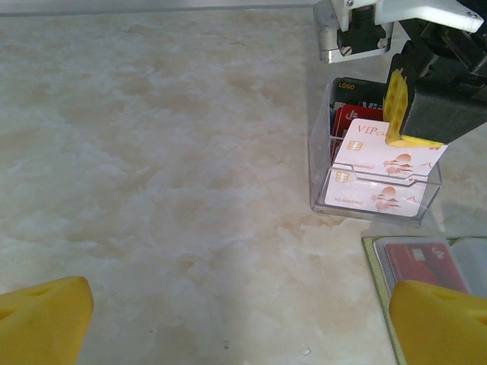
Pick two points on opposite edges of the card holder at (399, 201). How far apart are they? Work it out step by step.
True size: about 13.6 cm
Edge pixels: (309, 139), (421, 220)
Size in the image = sqrt((421 - 309)^2 + (220 - 139)^2) = 138 px
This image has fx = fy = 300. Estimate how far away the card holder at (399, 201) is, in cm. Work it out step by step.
Distance = focal length * true size / size in the image = 300 * 13.6 / 138 = 29.6 cm
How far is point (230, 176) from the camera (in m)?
0.300
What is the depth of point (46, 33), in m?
0.424
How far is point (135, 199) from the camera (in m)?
0.273
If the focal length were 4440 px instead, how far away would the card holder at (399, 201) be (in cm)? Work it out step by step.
Distance = focal length * true size / size in the image = 4440 * 13.6 / 138 = 437.6 cm
